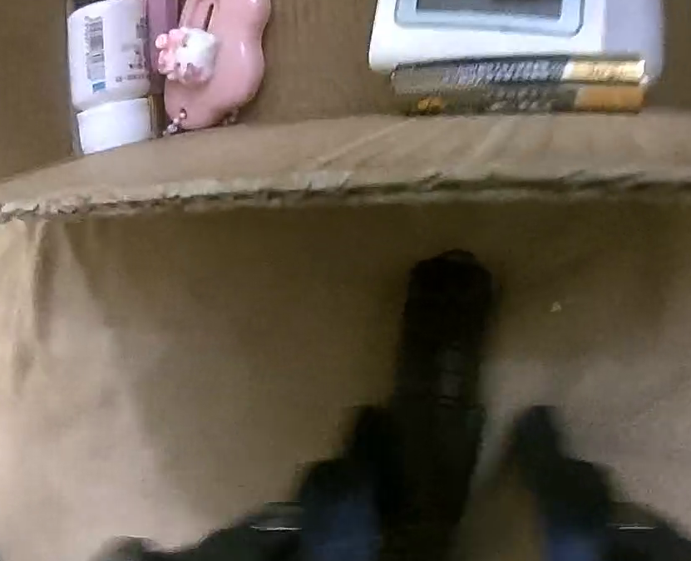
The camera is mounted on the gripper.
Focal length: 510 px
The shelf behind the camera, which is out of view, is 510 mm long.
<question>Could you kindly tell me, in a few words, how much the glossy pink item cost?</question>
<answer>Sorry, the photo can't show that.</answer>
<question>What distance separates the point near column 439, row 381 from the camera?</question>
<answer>102 mm.</answer>
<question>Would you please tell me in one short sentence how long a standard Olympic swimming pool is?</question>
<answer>A standard Olympic swimming pool is 50 metres long.</answer>
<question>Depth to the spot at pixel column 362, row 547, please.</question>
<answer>78 mm.</answer>
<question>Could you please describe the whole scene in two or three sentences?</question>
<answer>A dark gripper reaches over a brown cardboard surface, with a rough cardboard edge running across the view. Beyond that edge are a white bottle, a glossy pink item with a small pink and white decoration, a white device with a framed panel, and two batteries lying side by side. The gripper and the lower part of the photo look rather blurry.</answer>
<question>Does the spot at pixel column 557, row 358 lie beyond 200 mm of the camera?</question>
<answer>No.</answer>
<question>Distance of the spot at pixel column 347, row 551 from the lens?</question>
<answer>76 mm.</answer>
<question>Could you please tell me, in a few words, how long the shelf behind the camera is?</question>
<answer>It is 510 mm long.</answer>
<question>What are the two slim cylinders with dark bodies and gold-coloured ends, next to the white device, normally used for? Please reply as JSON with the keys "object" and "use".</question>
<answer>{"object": "batteries", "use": "powering small electronic devices"}</answer>
